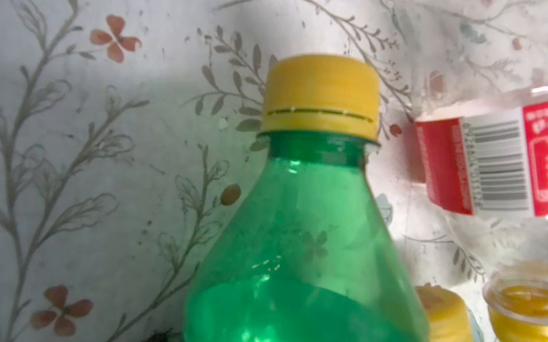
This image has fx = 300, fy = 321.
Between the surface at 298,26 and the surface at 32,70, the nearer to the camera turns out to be the surface at 32,70.
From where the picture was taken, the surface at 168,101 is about 10 cm away.
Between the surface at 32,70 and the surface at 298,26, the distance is 8 cm.
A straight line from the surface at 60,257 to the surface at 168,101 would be 5 cm long.
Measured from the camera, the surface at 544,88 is 8 cm away.
